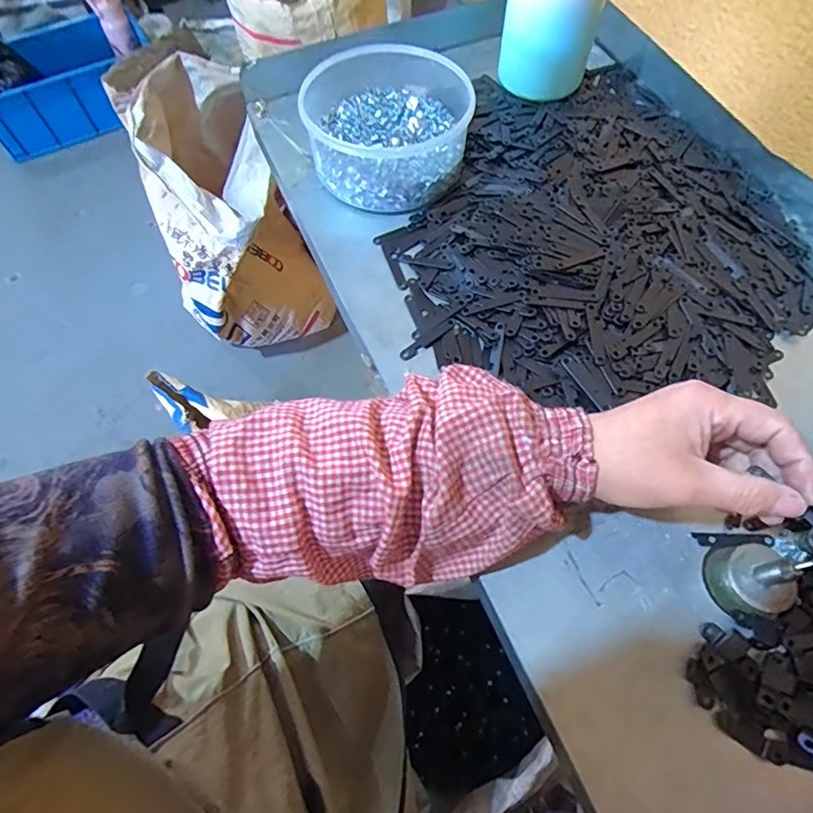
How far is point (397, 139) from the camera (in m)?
0.424
